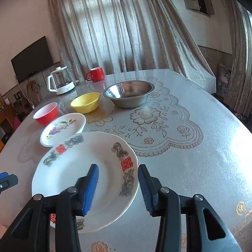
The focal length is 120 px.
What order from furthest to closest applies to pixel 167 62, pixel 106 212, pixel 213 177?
pixel 167 62 > pixel 213 177 > pixel 106 212

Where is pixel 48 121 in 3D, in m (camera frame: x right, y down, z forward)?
(-0.287, -0.023, 0.382)

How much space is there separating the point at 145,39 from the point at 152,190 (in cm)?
195.0

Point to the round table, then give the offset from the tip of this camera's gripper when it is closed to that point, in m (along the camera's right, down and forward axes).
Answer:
(198, 155), offset (0.161, 0.012, 0.087)

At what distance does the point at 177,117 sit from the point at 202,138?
0.324ft

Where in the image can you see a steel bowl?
(128, 95)

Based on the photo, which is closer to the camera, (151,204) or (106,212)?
(151,204)

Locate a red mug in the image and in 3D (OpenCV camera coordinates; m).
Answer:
(96, 74), at (-0.186, -0.338, 0.718)

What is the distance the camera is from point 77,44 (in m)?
1.466

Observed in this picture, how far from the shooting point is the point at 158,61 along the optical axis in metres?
1.595

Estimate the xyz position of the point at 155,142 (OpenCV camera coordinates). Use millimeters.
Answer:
(67, 36, 261)

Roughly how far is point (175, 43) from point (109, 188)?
6.148 ft

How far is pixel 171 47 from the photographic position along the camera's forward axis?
54.51 inches

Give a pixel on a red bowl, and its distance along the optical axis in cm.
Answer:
(47, 114), 36.1 cm

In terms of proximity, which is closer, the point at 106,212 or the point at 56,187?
the point at 106,212

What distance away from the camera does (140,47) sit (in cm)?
156.5

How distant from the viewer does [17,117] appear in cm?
195.1

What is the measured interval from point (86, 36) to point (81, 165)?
6.398ft

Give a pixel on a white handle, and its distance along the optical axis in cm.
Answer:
(48, 84), 58.7 cm

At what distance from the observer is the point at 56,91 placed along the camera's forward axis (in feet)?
2.126

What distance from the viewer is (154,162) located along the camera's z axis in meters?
0.221

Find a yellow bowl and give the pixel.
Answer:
[85,102]

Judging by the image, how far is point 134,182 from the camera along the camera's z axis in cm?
15.1
